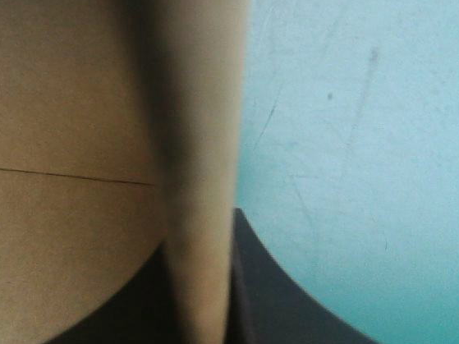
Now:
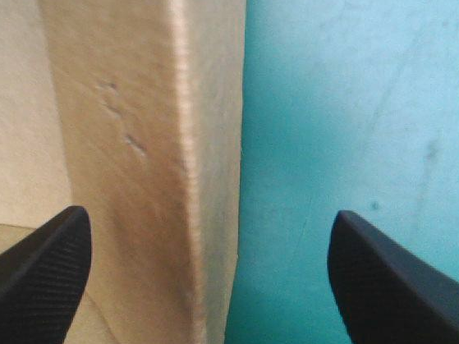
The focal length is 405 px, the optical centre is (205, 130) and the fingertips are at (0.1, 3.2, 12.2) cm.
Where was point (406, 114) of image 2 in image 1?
[357, 25]
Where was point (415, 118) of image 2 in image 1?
[363, 30]
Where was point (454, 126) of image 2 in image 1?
[391, 38]
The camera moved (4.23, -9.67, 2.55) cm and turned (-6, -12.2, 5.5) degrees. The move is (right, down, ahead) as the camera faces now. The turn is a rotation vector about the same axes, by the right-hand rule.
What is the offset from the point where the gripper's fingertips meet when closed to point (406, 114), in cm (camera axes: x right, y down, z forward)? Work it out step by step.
Same point in image 1: (357, 25)
Lens distortion: small
Corrected for the turn = (357, 25) rotated by (6, 12.2, -5.5) degrees = (459, -58)
Shift in y = -58 − 114 = -172 px
Pixels from centre = -58 − 130 = -188 px
Depth = (focal length × move down − pixels from centre × move ahead) / shift = (405 × (-9.67) − (-188) × 2.55) / (-172) = (-3916.35 − (-479.4)) / (-172) = -3436.95 / (-172) = 20.0 cm
Right of the camera = (x − centre x) × depth / focal length = (406 − 205) × 20.0 / 405 = 9.9 cm
Down from the camera = (y − centre y) × depth / focal length = (114 − 130) × 20.0 / 405 = -0.8 cm
Offset = (right, down, depth) − fingertips = (9.9, -0.8, 20.0) − (0.1, 3.2, 12.2) = (9.8, -4.0, 7.8) cm
Between the fingers? no
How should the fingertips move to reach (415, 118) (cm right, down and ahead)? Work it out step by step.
Same point in image 1: (363, 30)
Lens distortion: small
Corrected for the turn = (363, 30) rotated by (6, 12.2, -5.5) degrees = (467, -53)
Shift in y = -53 − 118 = -171 px
Pixels from centre = -53 − 130 = -183 px
Depth = (focal length × move down − pixels from centre × move ahead) / shift = (405 × (-9.67) − (-183) × 2.55) / (-171) = (-3916.35 − (-466.65)) / (-171) = -3449.7 / (-171) = 20.2 cm
Right of the camera = (x − centre x) × depth / focal length = (415 − 205) × 20.2 / 405 = 10.5 cm
Down from the camera = (y − centre y) × depth / focal length = (118 − 130) × 20.2 / 405 = -0.6 cm
Offset = (right, down, depth) − fingertips = (10.5, -0.6, 20.2) − (0.1, 3.2, 12.2) = (10.4, -3.8, 8.0) cm
Between the fingers? no
